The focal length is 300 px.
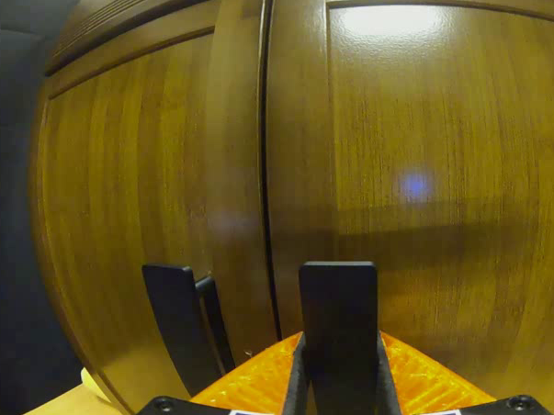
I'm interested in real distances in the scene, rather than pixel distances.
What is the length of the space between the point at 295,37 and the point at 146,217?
14.3cm

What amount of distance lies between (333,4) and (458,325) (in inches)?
8.00

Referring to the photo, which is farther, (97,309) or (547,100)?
(97,309)

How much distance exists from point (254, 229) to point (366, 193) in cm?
5.7

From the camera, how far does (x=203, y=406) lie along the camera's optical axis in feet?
0.223

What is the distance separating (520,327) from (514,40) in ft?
0.575

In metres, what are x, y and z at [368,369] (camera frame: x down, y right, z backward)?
(0.074, 0.033, -0.098)

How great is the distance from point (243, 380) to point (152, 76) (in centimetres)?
19.3

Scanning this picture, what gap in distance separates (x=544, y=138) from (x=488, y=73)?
0.149ft

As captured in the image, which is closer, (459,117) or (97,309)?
(459,117)

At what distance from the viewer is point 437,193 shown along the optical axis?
11.5 cm

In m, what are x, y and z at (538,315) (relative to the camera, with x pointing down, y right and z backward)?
(0.066, 0.133, -0.099)

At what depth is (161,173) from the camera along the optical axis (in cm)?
16.4

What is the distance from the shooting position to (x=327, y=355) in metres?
0.104

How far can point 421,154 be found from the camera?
117mm

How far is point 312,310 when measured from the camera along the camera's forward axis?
10.6cm

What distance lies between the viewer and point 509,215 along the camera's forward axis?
10.4 centimetres

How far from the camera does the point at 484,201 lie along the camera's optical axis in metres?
0.108

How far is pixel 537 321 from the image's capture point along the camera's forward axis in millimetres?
99

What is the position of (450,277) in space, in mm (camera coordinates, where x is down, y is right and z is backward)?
(38, 79, -116)
